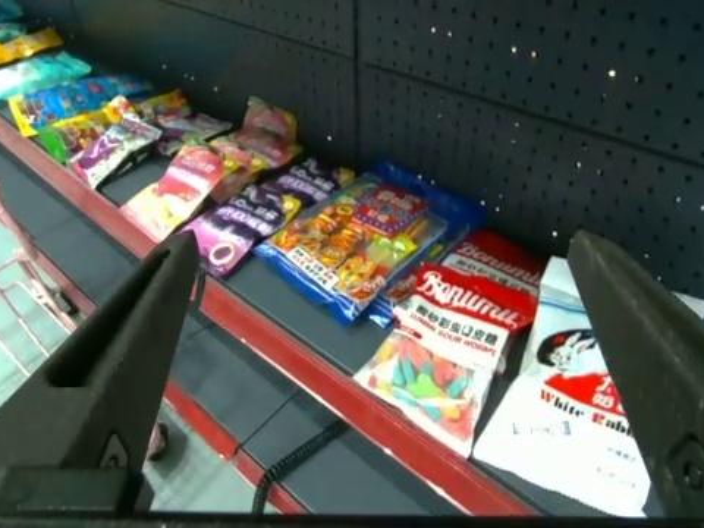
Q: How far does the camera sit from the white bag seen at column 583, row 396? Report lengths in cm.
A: 43.1 cm
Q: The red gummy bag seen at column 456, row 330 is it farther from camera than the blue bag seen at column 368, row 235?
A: Nope
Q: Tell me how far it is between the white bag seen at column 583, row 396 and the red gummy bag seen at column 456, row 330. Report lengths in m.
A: 0.123 m
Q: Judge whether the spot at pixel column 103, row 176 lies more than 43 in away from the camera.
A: Nope
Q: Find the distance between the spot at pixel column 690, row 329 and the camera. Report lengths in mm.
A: 91 mm
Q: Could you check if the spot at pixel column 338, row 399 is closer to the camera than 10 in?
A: Nope
